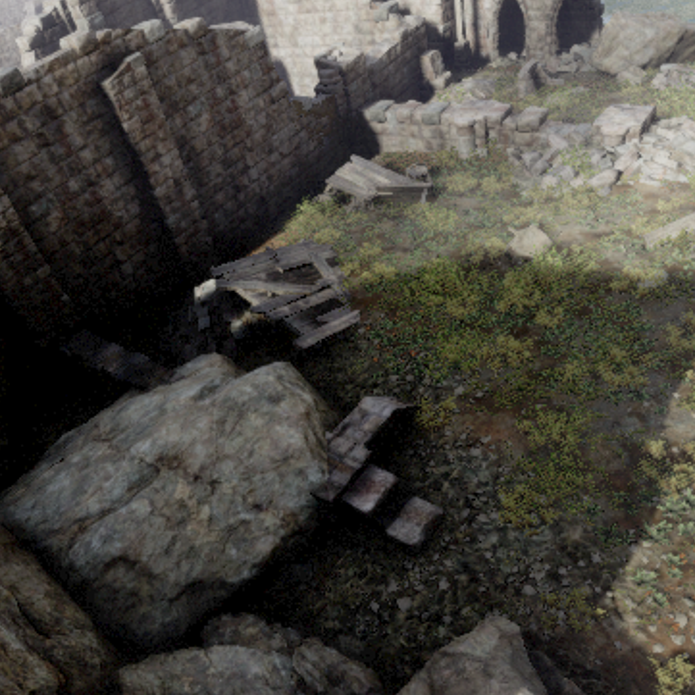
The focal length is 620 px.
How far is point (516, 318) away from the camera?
14378 mm

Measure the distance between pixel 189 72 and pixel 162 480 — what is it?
1245cm

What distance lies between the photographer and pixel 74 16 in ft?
75.5

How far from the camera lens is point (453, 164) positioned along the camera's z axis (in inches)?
854

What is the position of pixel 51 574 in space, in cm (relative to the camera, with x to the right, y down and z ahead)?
(-523, 399, 1027)

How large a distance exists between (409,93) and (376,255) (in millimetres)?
11746

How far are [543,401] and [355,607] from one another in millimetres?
5396

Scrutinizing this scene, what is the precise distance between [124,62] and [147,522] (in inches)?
471

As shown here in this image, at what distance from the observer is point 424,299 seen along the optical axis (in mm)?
15937

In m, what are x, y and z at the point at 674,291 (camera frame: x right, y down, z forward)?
(6.87, -1.17, 13.92)

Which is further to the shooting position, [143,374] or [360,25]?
[360,25]

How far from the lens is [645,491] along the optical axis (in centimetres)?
1032

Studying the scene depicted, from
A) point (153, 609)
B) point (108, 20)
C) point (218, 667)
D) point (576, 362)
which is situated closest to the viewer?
point (218, 667)

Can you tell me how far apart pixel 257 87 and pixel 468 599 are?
16.7 m

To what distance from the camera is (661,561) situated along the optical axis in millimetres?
9395

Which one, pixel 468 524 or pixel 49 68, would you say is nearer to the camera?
pixel 468 524

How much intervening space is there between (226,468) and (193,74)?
12519mm

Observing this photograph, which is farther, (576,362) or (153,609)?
(576,362)

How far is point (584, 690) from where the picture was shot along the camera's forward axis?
27.2 feet

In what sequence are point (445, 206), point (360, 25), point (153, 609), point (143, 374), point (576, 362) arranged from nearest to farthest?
point (153, 609), point (576, 362), point (143, 374), point (445, 206), point (360, 25)

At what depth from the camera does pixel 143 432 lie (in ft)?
39.5

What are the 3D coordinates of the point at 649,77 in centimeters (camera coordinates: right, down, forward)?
(1048, -946, 2305)

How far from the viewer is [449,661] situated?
771 centimetres
